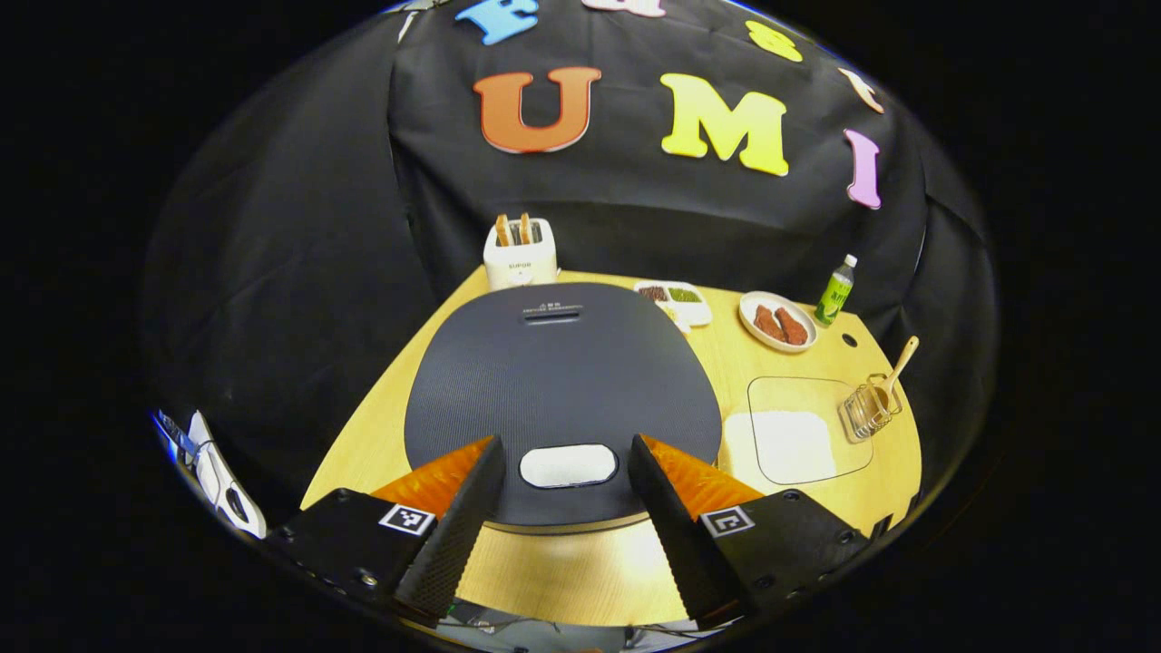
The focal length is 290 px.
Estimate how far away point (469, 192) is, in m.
0.62
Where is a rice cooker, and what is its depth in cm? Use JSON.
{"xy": [558, 372], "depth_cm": 17.9}
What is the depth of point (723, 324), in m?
0.52
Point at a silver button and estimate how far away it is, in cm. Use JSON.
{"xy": [568, 465], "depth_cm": 13.0}
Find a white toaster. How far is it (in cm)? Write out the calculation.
Location: (520, 256)
Edges: (484, 258), (555, 248)
Size in pixels = √((555 - 484)² + (258 - 248)²) = 72 px
Real size ≈ 11.1 cm
Depth = focal length × real size / size in pixels = 290 × 11.1 / 72 = 44.7 cm
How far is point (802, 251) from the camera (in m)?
0.59
